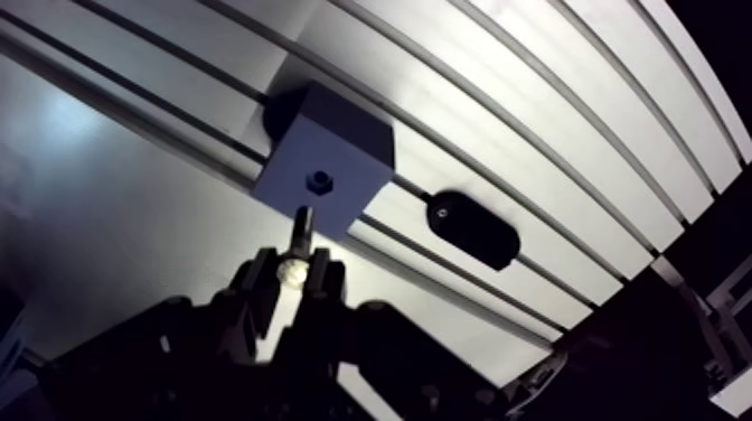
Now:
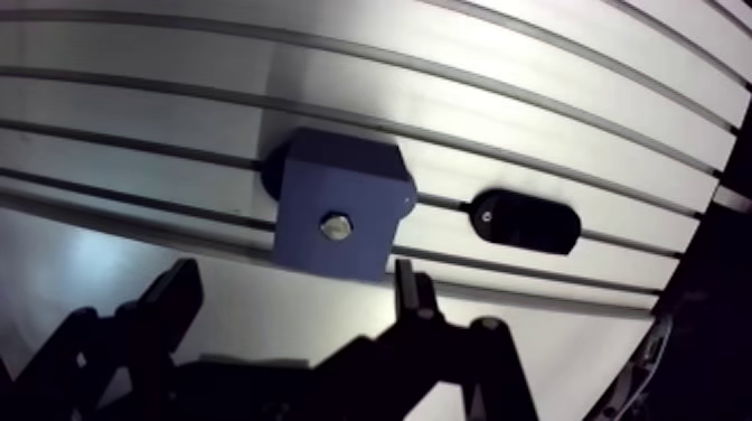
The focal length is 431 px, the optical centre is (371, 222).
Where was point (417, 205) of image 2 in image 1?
[389, 183]
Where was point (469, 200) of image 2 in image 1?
[432, 194]
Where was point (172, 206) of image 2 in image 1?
[169, 106]
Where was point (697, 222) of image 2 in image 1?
[621, 285]
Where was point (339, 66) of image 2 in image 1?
[369, 41]
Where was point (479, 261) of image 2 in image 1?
[421, 247]
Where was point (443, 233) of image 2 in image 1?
[399, 212]
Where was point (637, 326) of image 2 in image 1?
[535, 351]
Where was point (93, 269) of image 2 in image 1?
[72, 139]
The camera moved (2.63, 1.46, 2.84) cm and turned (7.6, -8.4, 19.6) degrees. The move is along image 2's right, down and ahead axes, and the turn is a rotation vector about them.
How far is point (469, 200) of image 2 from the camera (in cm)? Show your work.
Match in image 1: (432, 194)
Lens distortion: small
Corrected for the turn = (432, 194) rotated by (-7.6, 8.4, -19.6) degrees = (493, 220)
Shift in x = 493 - 469 = 24 px
Pixels from centre = 493 - 371 = 122 px
Depth = (focal length × move right - pixels from centre × move ahead) / shift = (431 × 2.63 - 122 × 2.84) / 24 = (1133.53 - 346.48) / 24 = 787.05 / 24 = 32.8 cm
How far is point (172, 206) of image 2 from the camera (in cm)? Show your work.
Match in image 1: (169, 106)
Lens distortion: too large to triangulate
Estimated depth ≈ 33.4 cm
